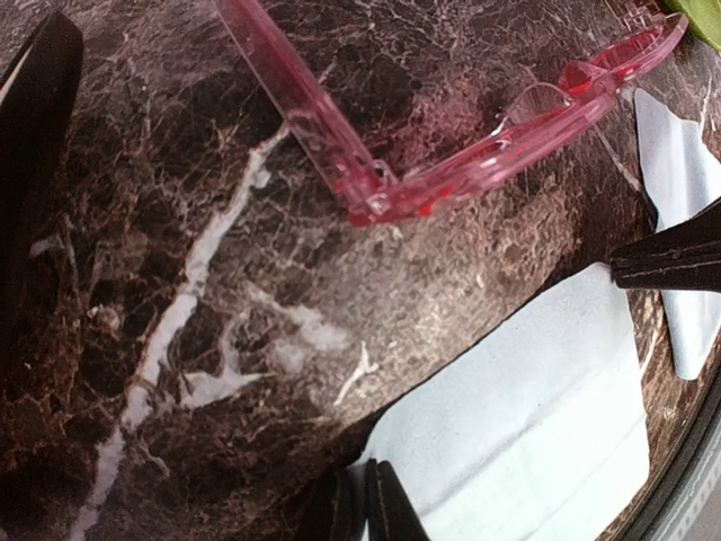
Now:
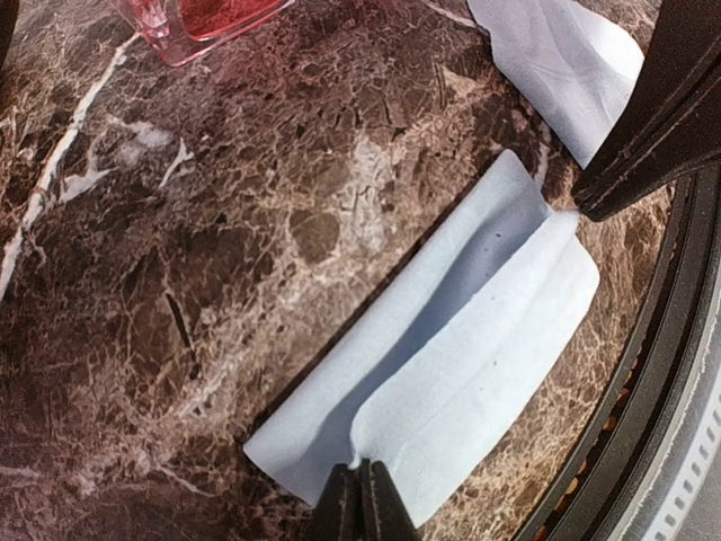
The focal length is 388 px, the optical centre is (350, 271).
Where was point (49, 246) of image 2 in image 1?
[172, 459]
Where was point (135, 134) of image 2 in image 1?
[297, 326]
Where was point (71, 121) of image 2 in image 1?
[183, 278]
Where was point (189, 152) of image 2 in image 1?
[373, 363]
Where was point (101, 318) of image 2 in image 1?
[257, 534]
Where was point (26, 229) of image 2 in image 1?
[129, 432]
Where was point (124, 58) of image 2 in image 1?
[267, 178]
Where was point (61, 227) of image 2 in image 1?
[190, 439]
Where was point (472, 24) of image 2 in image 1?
[639, 187]
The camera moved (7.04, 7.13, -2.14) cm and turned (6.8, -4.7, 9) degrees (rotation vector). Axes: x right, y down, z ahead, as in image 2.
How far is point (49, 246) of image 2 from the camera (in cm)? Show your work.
Match in image 1: (172, 459)
Lens distortion: too large to triangulate
Estimated depth: about 10.1 cm
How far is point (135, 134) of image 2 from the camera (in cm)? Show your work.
Match in image 1: (297, 326)
Lens distortion: too large to triangulate
Estimated depth: about 11.1 cm
